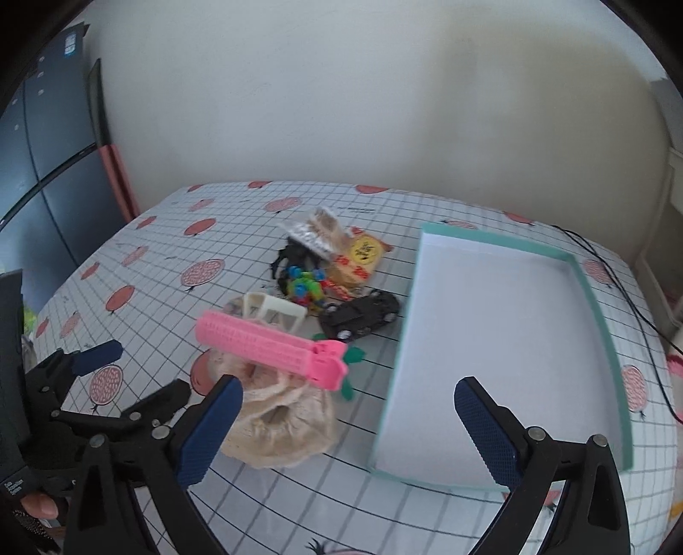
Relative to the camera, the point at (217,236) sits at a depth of 414 millimetres.
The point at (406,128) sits 432 millimetres from the camera.
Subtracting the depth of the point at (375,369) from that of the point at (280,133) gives 330 millimetres.
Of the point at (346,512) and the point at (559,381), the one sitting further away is the point at (559,381).
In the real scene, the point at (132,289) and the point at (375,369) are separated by 413 millimetres, point to point.
